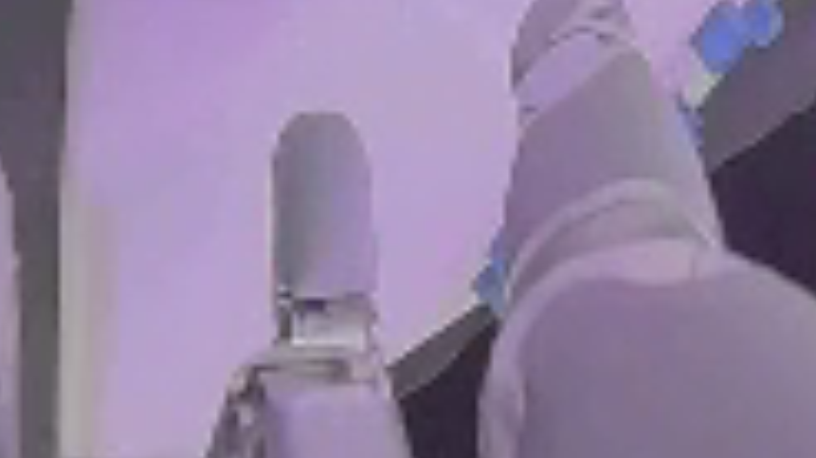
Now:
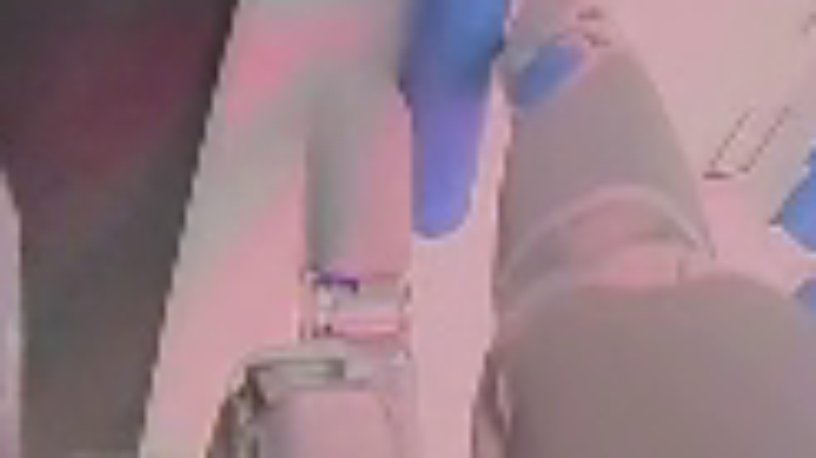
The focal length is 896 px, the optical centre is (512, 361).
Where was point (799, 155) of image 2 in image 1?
out of view
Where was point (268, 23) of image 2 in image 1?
out of view
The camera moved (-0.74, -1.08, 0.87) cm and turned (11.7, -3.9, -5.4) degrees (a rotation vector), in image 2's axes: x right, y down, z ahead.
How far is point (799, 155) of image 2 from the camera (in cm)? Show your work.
In image 1: out of view, so can't triangulate
Estimated depth ~ 21.1 cm
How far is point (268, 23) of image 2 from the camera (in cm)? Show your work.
In image 1: out of view, so can't triangulate
Estimated depth ~ 10.9 cm
